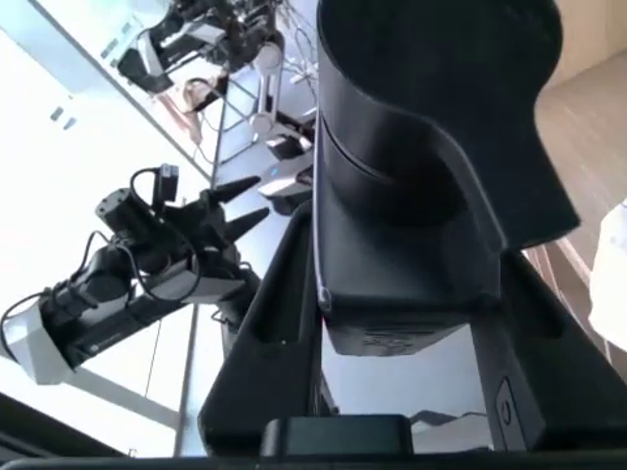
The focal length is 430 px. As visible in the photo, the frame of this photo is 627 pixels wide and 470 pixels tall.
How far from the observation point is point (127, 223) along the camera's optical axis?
54.4 centimetres

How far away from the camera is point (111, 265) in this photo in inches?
21.98

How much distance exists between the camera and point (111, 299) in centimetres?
56.9

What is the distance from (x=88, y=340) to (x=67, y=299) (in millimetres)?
64

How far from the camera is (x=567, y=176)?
622mm

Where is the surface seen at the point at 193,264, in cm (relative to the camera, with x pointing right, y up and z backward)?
(-15.6, -3.9, -57.8)

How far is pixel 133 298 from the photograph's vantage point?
0.583 meters

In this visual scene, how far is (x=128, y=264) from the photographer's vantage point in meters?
0.562

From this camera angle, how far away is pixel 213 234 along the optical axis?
598mm

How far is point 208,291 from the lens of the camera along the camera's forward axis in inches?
23.50

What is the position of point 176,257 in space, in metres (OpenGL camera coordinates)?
(-0.176, -0.030, -0.573)

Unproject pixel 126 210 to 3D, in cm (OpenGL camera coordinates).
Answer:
(-22.6, 3.0, -53.8)

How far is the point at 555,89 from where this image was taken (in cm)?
74.7
